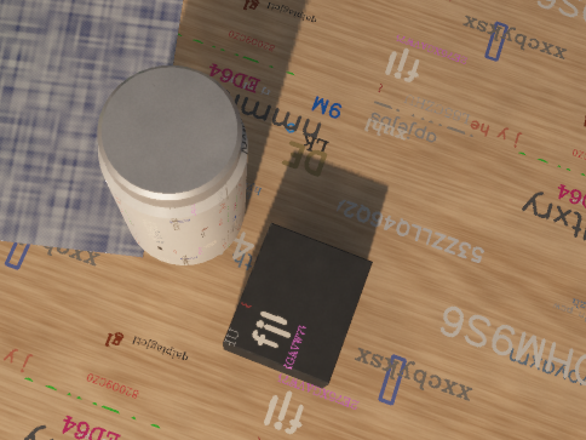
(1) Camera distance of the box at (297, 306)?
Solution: 0.403 m
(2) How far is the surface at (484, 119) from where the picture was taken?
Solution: 0.472 m
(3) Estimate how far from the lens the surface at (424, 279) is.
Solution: 0.444 m
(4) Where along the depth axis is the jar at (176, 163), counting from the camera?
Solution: 0.326 m
